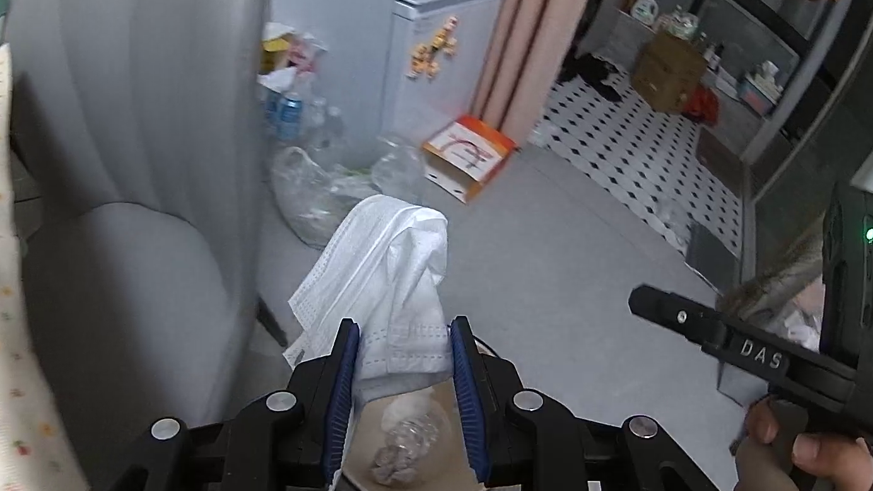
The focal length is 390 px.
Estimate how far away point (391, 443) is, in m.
0.573
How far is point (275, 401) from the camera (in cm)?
7.7
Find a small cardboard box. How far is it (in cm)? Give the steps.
Position in the image: (466, 153)
Endpoints: (434, 135), (494, 175)
Size in the image = √((494 − 434)² + (175 − 135)²) = 72 px
True size ≈ 22.3 cm
Depth = focal length × true size ÷ size in the image = 390 × 22.3 ÷ 72 = 120.8 cm
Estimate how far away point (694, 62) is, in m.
1.634
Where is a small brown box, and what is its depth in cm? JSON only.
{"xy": [670, 68], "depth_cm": 173.7}
